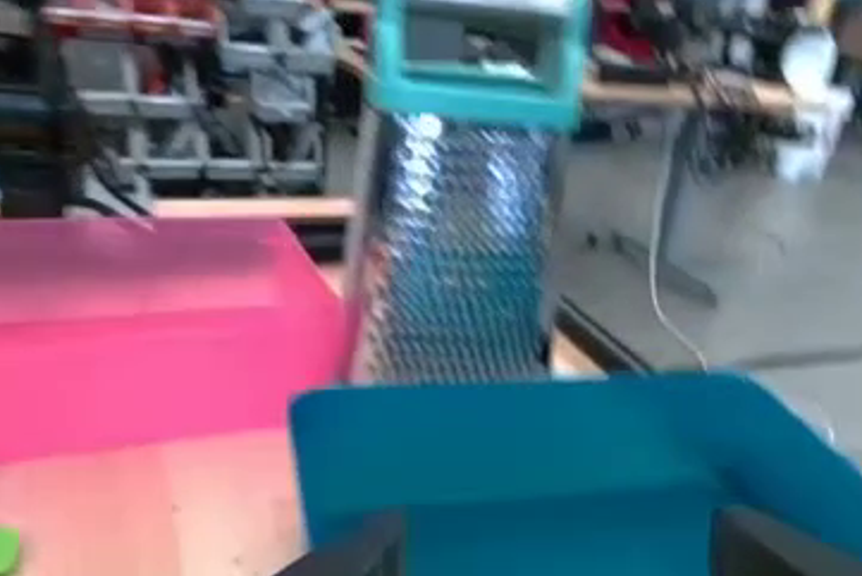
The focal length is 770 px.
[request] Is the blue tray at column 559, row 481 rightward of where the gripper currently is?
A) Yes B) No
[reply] A
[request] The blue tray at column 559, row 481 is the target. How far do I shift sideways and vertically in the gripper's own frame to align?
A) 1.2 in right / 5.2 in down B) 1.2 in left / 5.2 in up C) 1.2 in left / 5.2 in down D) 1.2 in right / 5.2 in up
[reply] A
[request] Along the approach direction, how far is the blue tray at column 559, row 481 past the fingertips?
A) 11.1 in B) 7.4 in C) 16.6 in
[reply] A
